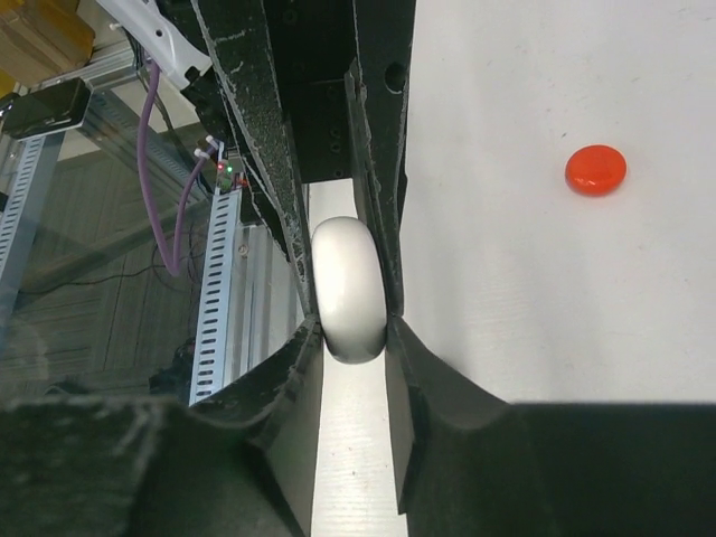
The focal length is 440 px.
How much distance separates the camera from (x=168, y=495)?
0.04 metres

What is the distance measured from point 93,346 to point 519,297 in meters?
0.52

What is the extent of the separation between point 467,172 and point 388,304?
330 mm

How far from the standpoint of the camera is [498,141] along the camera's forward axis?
1.470ft

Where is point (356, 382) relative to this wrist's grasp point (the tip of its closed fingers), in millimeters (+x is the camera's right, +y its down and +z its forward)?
(-2, 83, 246)

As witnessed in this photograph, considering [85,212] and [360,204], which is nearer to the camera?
[360,204]

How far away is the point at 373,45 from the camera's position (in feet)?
0.45

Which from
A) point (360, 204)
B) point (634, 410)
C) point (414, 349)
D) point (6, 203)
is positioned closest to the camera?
point (634, 410)

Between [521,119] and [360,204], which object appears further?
[521,119]

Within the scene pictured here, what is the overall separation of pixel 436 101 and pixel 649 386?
35.1 cm

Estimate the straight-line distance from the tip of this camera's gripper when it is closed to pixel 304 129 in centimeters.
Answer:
8.5

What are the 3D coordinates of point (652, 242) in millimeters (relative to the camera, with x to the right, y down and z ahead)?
(249, -25, 367)

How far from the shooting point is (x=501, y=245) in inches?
15.94

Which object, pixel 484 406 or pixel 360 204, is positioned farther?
pixel 360 204

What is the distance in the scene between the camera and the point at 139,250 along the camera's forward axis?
0.60m

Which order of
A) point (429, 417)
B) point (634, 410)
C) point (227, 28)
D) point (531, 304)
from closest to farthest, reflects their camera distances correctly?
point (634, 410)
point (429, 417)
point (227, 28)
point (531, 304)

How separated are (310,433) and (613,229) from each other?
0.37 m

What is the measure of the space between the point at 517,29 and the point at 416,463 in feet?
1.82

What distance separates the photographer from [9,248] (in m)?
0.61

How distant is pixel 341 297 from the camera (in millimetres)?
130

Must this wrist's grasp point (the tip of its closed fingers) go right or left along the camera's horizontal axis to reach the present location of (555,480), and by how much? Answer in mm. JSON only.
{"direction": "right", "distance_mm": 16}

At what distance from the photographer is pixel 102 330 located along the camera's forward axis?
1.849 ft

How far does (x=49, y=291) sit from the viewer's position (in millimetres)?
614

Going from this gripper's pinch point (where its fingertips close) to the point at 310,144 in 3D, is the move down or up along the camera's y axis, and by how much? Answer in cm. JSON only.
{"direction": "up", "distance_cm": 7.2}

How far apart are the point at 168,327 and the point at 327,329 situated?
44.4 centimetres

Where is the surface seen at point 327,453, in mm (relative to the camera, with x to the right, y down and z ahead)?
(-28, 159, 380)

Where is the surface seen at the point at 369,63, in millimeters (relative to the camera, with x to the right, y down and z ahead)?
(3, -67, 139)
